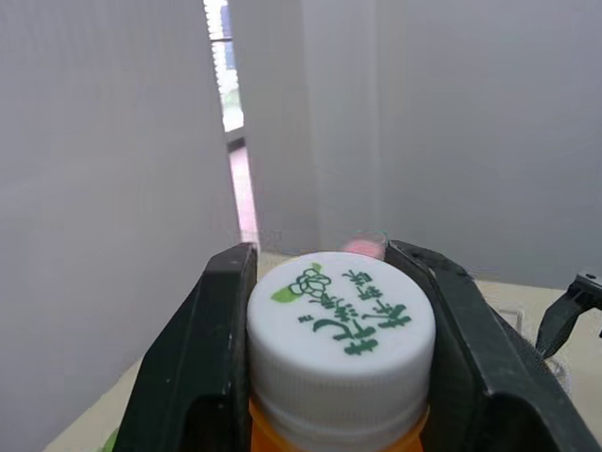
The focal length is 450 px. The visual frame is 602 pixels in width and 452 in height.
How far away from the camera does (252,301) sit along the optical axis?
75 millimetres

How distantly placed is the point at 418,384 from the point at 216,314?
0.032m

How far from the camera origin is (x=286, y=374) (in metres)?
0.064

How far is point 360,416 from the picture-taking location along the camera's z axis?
65 mm

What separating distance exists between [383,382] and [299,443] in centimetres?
1.7

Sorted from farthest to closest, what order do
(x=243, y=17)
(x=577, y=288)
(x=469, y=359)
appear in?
(x=243, y=17) > (x=577, y=288) > (x=469, y=359)

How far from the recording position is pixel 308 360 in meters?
0.063

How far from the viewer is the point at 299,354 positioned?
6.3cm

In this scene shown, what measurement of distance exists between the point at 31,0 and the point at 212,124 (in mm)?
431

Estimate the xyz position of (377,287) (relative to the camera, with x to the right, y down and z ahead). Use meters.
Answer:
(0.013, 0.010, 0.077)

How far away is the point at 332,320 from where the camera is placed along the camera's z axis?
70 millimetres

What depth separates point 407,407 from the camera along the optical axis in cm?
6.8

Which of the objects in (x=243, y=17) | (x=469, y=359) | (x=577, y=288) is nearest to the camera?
(x=469, y=359)

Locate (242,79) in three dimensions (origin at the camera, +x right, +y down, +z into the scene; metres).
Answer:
(-0.136, -0.341, 1.021)

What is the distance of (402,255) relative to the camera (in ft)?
0.292

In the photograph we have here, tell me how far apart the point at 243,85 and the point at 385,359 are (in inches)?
40.67

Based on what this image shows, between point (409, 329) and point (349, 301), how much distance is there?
0.035ft

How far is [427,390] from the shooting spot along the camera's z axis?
0.232 ft

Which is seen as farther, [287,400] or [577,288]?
[577,288]

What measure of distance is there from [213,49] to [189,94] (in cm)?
12.7

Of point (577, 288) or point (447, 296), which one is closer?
point (447, 296)

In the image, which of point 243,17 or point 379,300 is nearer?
point 379,300

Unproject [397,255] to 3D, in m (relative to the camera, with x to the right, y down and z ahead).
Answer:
(0.019, 0.006, 0.091)
